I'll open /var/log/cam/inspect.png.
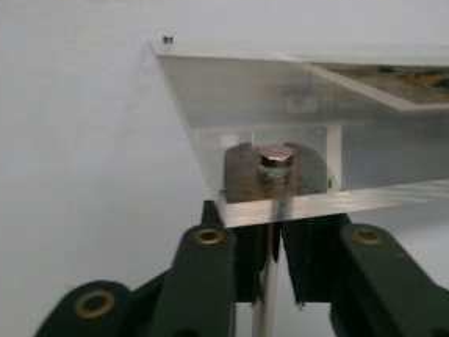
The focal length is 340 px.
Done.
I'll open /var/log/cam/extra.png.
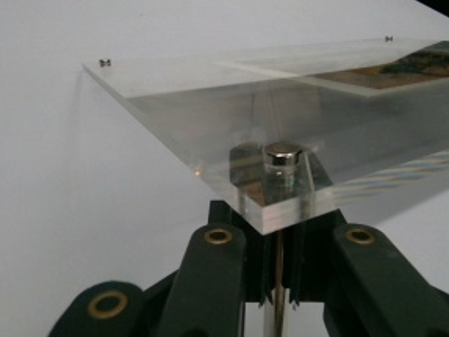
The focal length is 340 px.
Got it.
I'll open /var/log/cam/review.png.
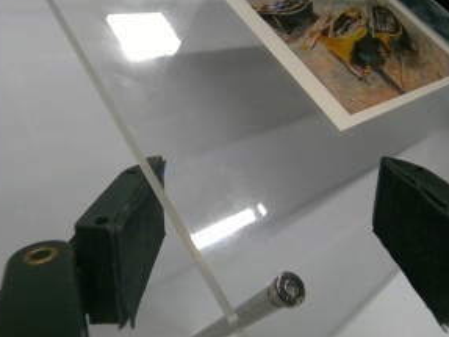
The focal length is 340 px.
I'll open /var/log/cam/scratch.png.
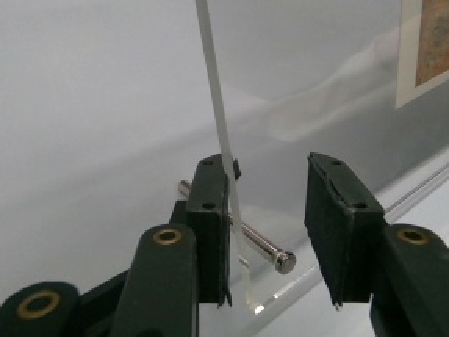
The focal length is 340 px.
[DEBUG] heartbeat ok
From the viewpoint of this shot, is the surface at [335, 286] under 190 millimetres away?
Yes
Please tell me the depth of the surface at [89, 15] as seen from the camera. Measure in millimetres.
Close to 227 millimetres.
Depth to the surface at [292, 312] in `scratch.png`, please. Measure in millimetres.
Close to 137 millimetres.
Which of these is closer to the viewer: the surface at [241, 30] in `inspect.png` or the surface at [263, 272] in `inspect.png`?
The surface at [263, 272] in `inspect.png` sits closer.
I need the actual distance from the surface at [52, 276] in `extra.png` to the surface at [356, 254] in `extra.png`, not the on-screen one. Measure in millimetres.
The distance is about 129 millimetres.
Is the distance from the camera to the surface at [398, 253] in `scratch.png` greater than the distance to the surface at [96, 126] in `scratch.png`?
No
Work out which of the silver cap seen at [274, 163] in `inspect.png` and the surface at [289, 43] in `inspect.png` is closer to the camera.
The silver cap seen at [274, 163] in `inspect.png` is in front.
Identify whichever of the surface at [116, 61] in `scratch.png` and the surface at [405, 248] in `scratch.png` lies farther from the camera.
It's the surface at [116, 61] in `scratch.png`.
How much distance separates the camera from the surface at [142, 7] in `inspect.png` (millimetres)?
Roughly 328 millimetres.
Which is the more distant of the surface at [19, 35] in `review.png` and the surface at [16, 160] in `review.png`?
The surface at [19, 35] in `review.png`, by depth.
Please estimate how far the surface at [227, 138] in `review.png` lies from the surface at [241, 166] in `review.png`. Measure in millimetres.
Estimated: 18 millimetres.
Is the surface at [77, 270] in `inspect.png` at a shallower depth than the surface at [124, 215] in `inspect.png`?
Yes
